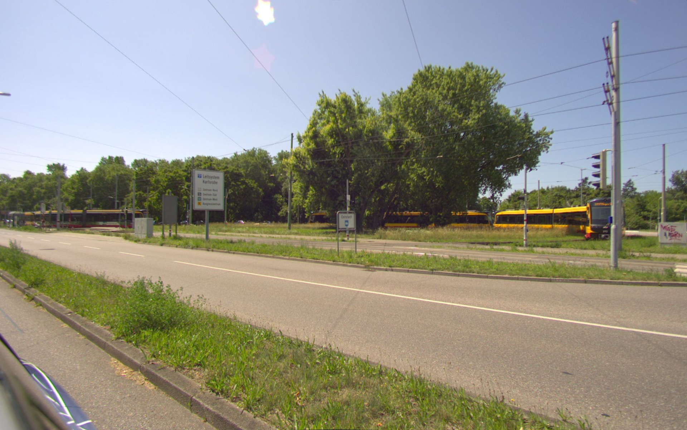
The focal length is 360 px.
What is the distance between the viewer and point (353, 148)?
34.0 metres

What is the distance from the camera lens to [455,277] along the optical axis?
10173 mm

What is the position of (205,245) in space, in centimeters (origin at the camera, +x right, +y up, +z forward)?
(-740, -174, 1995)

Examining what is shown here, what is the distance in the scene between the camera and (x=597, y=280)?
29.7 feet

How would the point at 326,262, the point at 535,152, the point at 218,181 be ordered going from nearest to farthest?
1. the point at 326,262
2. the point at 218,181
3. the point at 535,152

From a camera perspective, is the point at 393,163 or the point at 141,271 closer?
the point at 141,271

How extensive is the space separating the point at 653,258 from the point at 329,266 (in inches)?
522

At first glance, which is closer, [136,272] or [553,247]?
[136,272]

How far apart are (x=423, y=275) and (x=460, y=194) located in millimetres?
31220

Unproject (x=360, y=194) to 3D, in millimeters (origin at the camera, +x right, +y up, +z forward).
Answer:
(2307, 1936, 36100)

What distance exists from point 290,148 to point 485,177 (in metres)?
21.5

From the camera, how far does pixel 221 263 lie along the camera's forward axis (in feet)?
44.3

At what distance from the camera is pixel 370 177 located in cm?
3512

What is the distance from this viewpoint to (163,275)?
10190mm

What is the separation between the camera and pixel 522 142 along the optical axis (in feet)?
124

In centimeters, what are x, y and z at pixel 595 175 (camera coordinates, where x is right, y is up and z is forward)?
(747, 109, 1038)

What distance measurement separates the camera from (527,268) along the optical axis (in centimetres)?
1032

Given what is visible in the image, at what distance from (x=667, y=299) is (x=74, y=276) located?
13270 mm

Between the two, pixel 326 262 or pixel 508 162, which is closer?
pixel 326 262

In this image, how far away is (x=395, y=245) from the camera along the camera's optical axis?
23153 millimetres

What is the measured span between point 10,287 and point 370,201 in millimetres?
33569

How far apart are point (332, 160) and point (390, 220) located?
24.2 meters

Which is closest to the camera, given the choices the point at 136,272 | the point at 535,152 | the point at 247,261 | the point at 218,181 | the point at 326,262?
the point at 136,272
